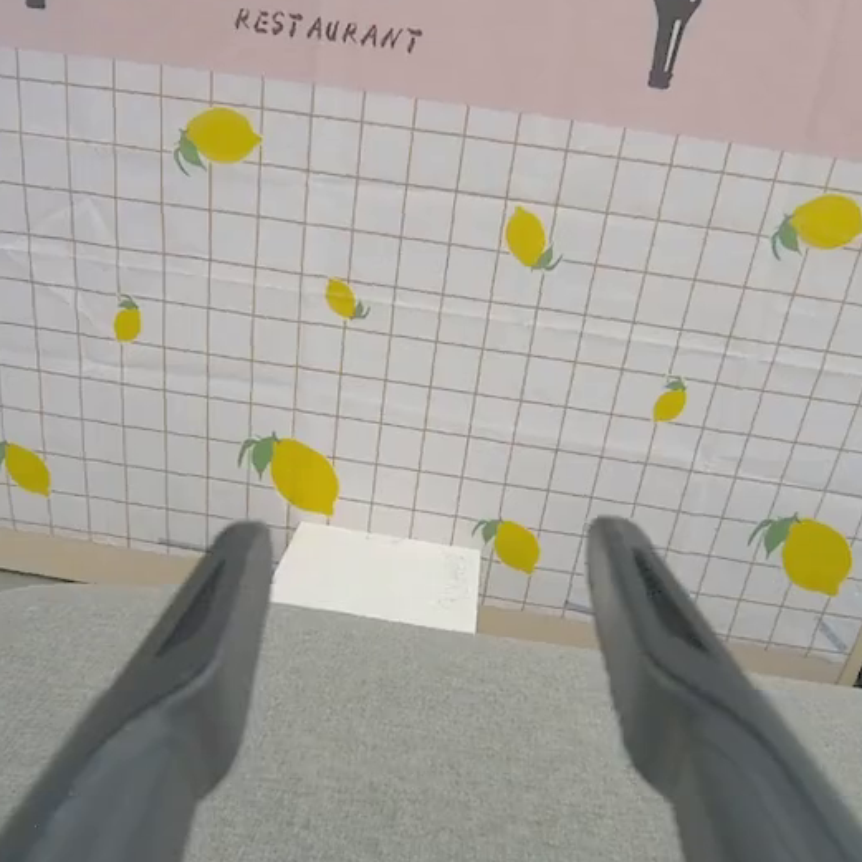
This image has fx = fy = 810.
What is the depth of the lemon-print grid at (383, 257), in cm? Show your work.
True span: about 46.5 cm
Endpoints: (341, 524), (409, 99)
Span in the image = sqrt((409 - 341)^2 + (524 - 99)^2) = 430 px
Depth = focal length * true span / span in the image = 810 * 46.5 / 430 = 87.6 cm
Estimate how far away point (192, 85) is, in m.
0.780
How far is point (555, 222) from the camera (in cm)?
80.2
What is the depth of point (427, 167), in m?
0.791
